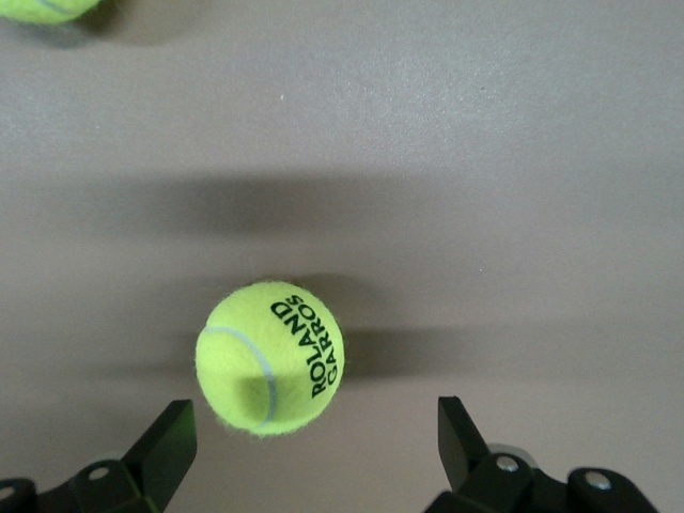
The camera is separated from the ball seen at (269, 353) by 16.4 cm.
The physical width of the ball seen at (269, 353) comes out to 6.5 cm.
